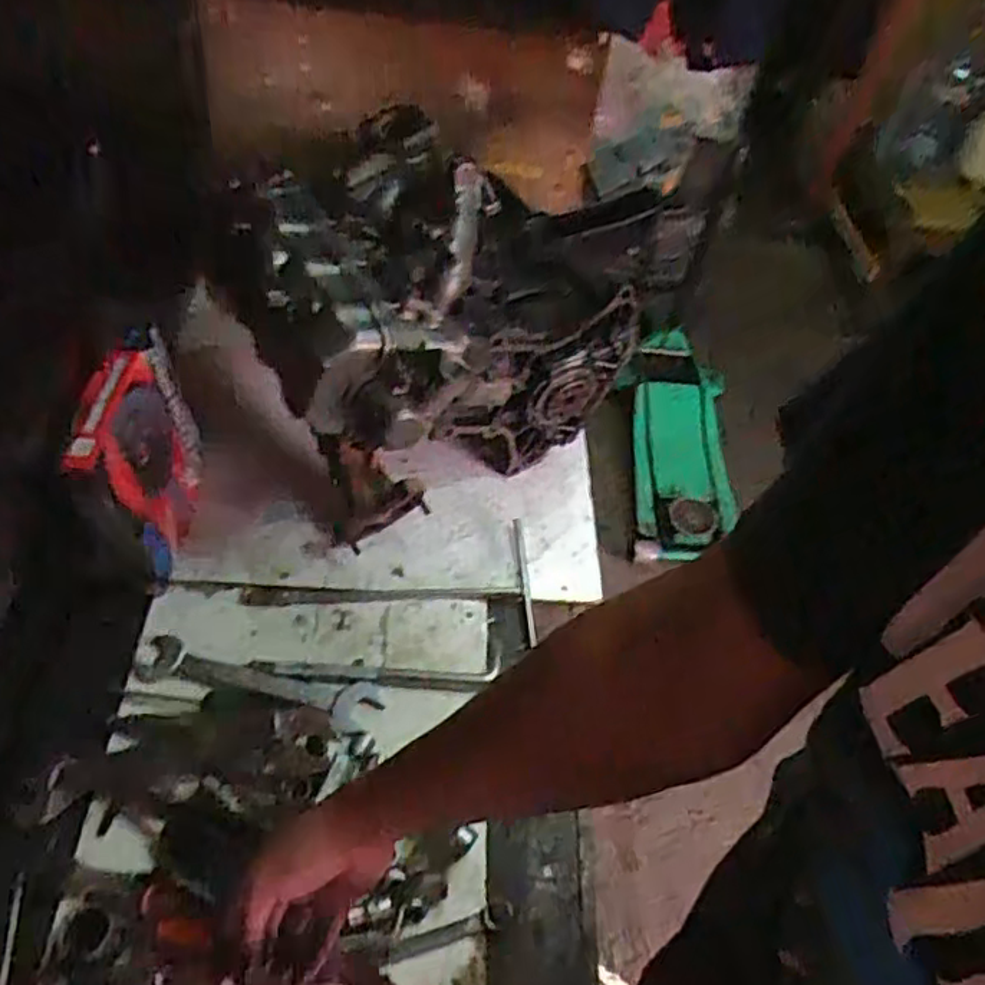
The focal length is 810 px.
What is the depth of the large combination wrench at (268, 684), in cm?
83.1
